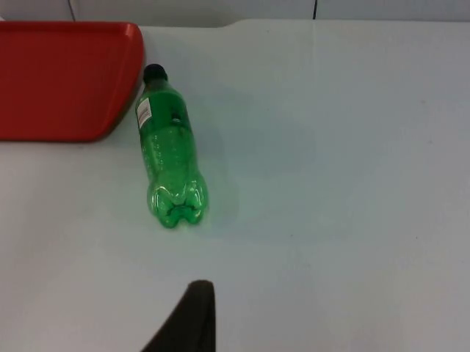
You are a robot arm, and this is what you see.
Q1. Pick the nearer of the bottle and the black cap. Format: JSON
A1. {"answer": "bottle"}

Q2. narrower than 3 cm, the bottle? Format: JSON
A2. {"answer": false}

